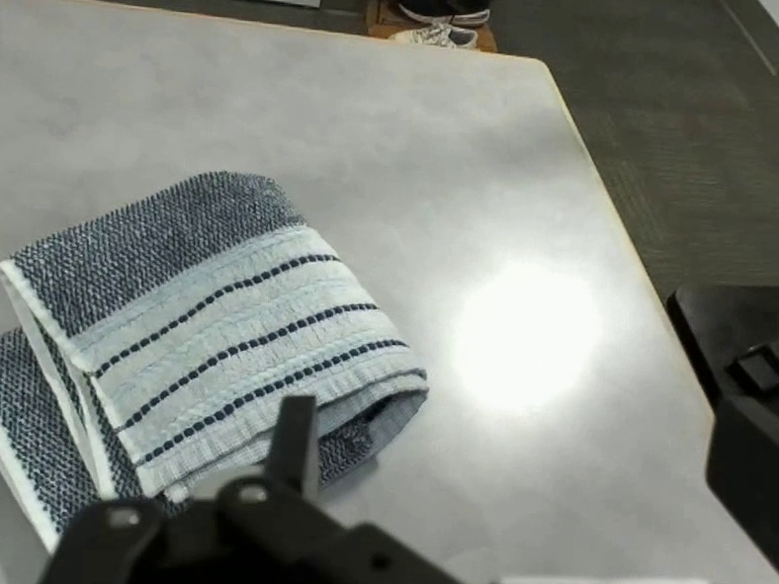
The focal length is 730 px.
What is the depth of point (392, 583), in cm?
8.7
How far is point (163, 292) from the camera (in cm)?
39.5
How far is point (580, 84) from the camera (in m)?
2.364
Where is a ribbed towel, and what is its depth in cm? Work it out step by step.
Location: (197, 310)
Edge pixels: (62, 413), (359, 285)
Size in pixels = sqrt((359 - 62)**2 + (413 - 285)**2) = 323 px
Physical size ~ 17.3 cm
Depth = focal length * physical size / size in pixels = 730 * 17.3 / 323 = 39.1 cm
